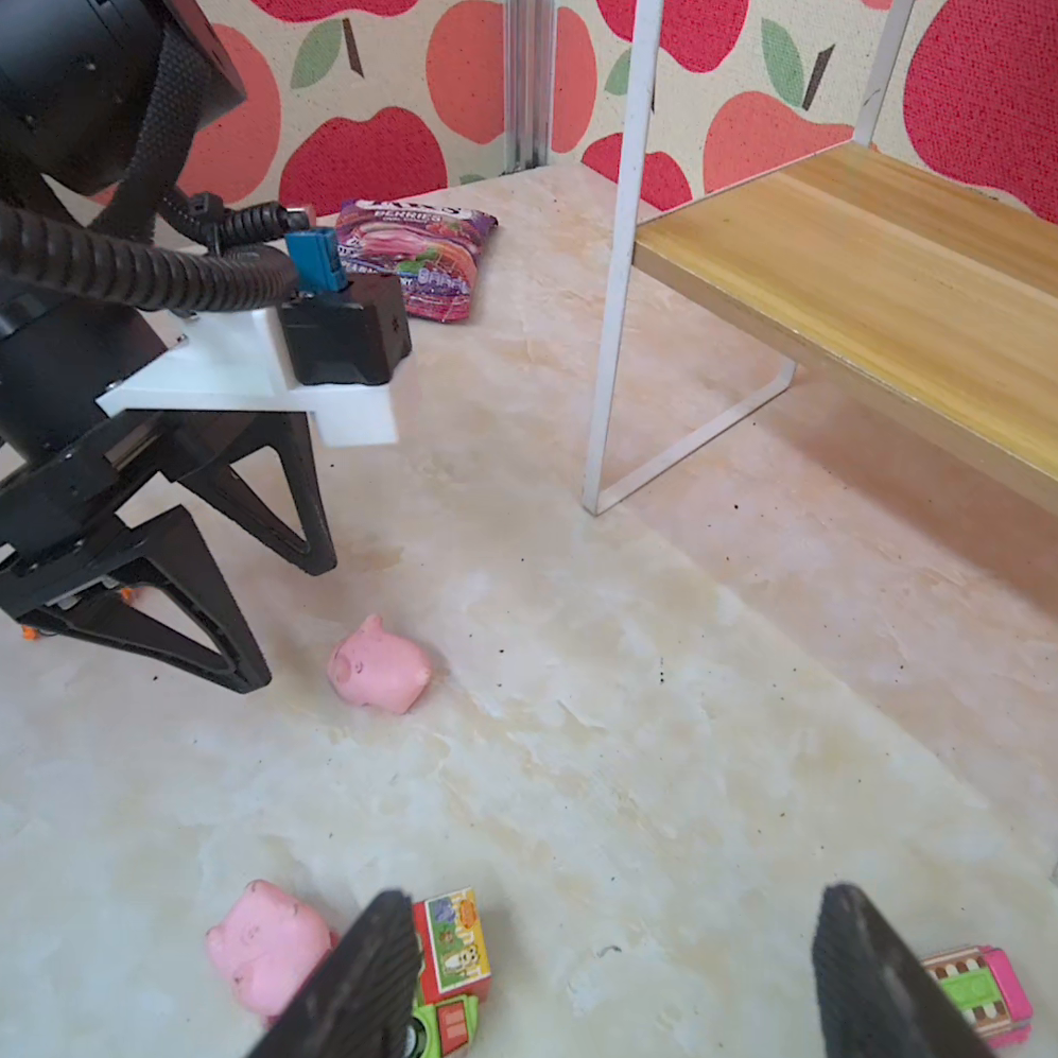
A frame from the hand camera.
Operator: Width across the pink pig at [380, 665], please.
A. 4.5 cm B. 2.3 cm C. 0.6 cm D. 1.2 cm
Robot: A. 4.5 cm
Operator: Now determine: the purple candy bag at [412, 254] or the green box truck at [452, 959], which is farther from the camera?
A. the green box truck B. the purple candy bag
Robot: B. the purple candy bag
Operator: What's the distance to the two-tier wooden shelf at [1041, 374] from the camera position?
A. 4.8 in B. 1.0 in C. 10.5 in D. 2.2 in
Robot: C. 10.5 in
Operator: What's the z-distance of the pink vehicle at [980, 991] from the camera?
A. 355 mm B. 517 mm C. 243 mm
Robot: C. 243 mm
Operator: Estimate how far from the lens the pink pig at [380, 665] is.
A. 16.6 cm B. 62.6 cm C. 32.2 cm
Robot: C. 32.2 cm
